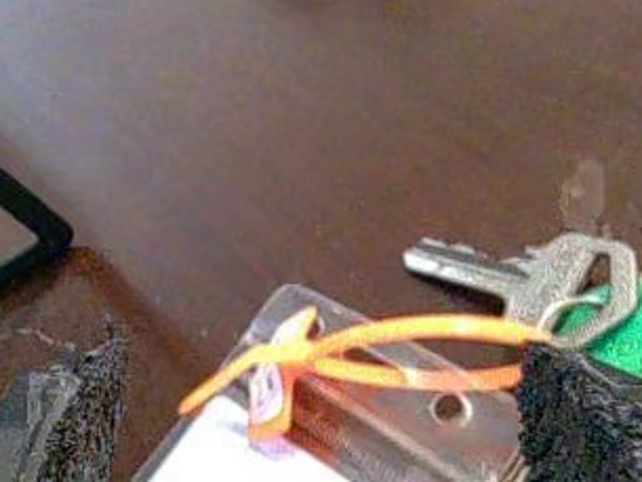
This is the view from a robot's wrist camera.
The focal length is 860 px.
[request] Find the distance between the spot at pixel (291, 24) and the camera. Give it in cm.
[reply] The depth of the spot at pixel (291, 24) is 24.1 cm.
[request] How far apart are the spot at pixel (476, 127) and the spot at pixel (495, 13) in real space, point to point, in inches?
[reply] The distance from the spot at pixel (476, 127) to the spot at pixel (495, 13) is 1.4 in.
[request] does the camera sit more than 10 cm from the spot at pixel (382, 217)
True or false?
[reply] True.
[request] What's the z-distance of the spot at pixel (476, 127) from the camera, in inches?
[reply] Seen from the camera, the spot at pixel (476, 127) lies at a depth of 7.4 in.
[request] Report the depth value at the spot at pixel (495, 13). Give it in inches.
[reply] The spot at pixel (495, 13) sits 8.1 in from the camera.
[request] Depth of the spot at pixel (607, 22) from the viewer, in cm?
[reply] In camera coordinates, the spot at pixel (607, 22) has a depth of 19.0 cm.
